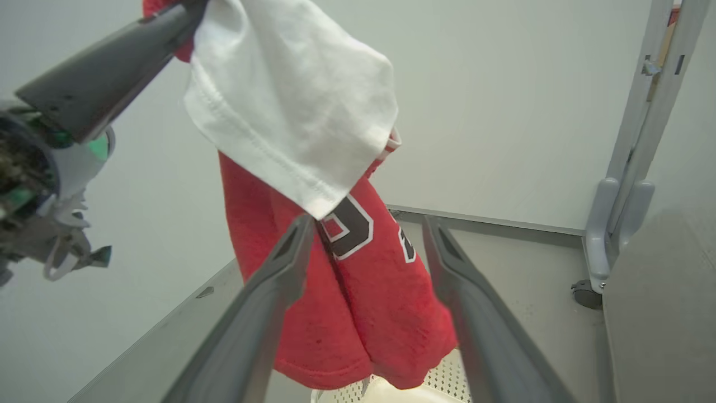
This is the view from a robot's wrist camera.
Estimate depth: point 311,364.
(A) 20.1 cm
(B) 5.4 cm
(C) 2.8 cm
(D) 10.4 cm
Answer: (A)
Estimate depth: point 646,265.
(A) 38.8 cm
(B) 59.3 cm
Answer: (A)
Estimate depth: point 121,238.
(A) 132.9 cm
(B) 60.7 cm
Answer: (B)
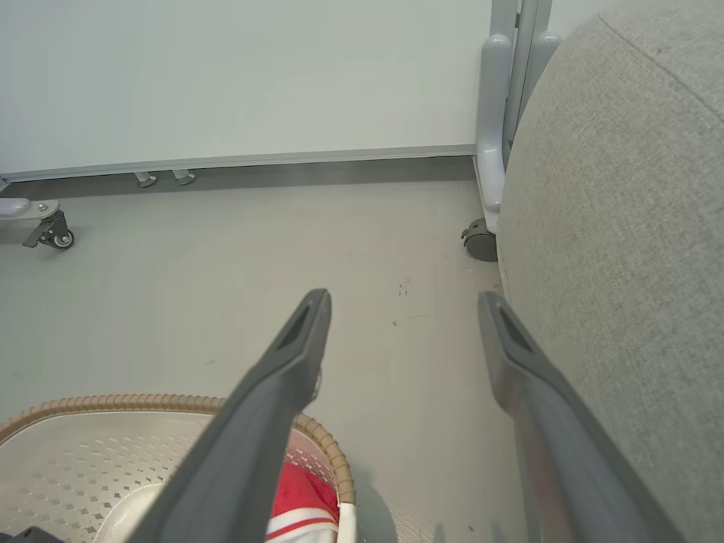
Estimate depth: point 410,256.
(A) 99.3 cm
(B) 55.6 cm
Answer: (B)
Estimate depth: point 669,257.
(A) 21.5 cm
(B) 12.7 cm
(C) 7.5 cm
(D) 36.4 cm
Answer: (B)
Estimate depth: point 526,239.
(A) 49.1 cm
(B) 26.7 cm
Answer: (B)
